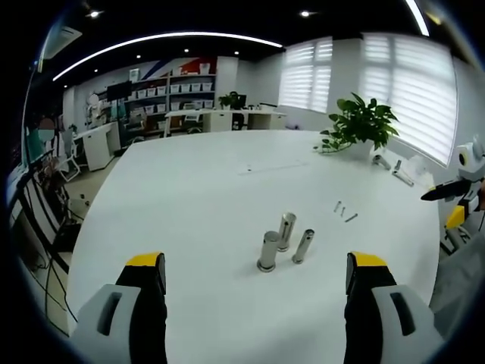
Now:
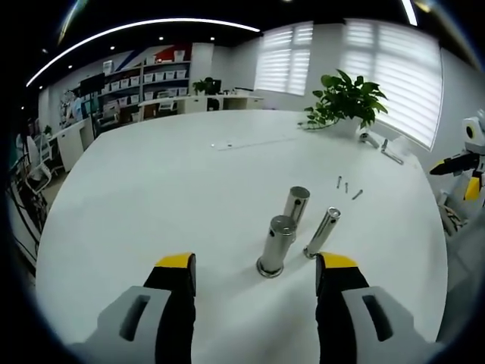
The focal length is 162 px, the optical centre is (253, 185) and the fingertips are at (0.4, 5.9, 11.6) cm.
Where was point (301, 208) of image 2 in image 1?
[290, 227]
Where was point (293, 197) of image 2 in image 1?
[284, 220]
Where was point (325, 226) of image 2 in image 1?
[304, 241]
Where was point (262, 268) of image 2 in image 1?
[260, 265]
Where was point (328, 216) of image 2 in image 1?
[305, 234]
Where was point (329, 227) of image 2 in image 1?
[307, 242]
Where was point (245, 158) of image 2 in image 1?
[260, 182]
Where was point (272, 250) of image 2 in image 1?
[266, 253]
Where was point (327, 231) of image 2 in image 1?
[306, 245]
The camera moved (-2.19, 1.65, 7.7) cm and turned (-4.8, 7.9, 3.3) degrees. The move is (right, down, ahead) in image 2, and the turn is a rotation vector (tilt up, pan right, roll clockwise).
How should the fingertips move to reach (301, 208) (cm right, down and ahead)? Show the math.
Same point in image 1: (290, 227)
Lens distortion: small
With the camera's turn undone = (290, 227) rotated by (4.8, -7.9, -3.3) degrees = (269, 211)
Disparity in x = 269 − 301 = -32 px
Pixels from centre = 269 − 253 = 16 px
Depth = (focal length × move right − pixels from centre × move ahead) ÷ disparity = (162 × (-2.19) − 16 × 7.7) ÷ (-32) = (-354.78 − 123.2) ÷ (-32) = -477.98 ÷ (-32) = 14.9 cm
Right of the camera ≈ 4.6 cm
Down from the camera ≈ 2.2 cm
From the fingertips = (right, down, depth) − fingertips = (4.6, 2.2, 14.9) − (0.4, 5.9, 11.6) = (4.2, -3.7, 3.3) cm
Between the fingers? no
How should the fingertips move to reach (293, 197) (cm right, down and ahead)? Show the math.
Same point in image 1: (284, 220)
Lens distortion: small
With the camera's turn undone = (284, 220) rotated by (4.8, -7.9, -3.3) degrees = (263, 204)
Disparity in x = 263 − 293 = -30 px
Pixels from centre = 263 − 253 = 10 px
Depth = (focal length × move right − pixels from centre × move ahead) ÷ disparity = (162 × (-2.19) − 10 × 7.7) ÷ (-30) = (-354.78 − 77) ÷ (-30) = -431.78 ÷ (-30) = 14.4 cm
Right of the camera = (x − centre x) × depth ÷ focal length = (293 − 253) × 14.4 ÷ 162 = 3.6 cm
Down from the camera = (y − centre y) × depth ÷ focal length = (197 − 185) × 14.4 ÷ 162 = 1.1 cm
From the fingertips = (right, down, depth) − fingertips = (3.6, 1.1, 14.4) − (0.4, 5.9, 11.6) = (3.2, -4.8, 2.8) cm
Between the fingers? no
